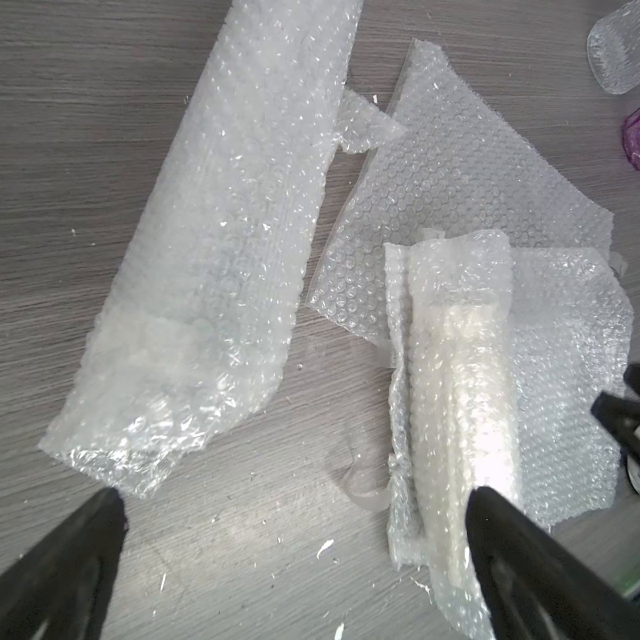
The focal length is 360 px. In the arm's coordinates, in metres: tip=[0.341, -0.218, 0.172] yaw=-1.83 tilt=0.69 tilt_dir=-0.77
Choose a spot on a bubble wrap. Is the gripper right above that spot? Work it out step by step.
Bubble wrap: at (181, 365)
Where the gripper would land: (203, 417)
Gap right in the picture: about -0.024 m
Gap up in the picture: about 0.034 m
Picture right, in the arm's axes = (cos(yaw), sin(yaw)) = (cos(-1.83), sin(-1.83)) = (-0.256, -0.967)
Picture up, in the arm's axes = (-sin(yaw), cos(yaw)) = (0.967, -0.256)
Move = gap right * picture right + gap up * picture up = -0.024 * (-0.256, -0.967) + 0.034 * (0.967, -0.256) = (0.039, 0.015) m
New position = tip + move = (0.341, -0.218) + (0.039, 0.015) = (0.380, -0.203) m
Distance to move = sqrt(0.039^2 + 0.015^2) = 0.042 m
Lined up (within 0.02 m)? 0.042 >= 0.02, so no
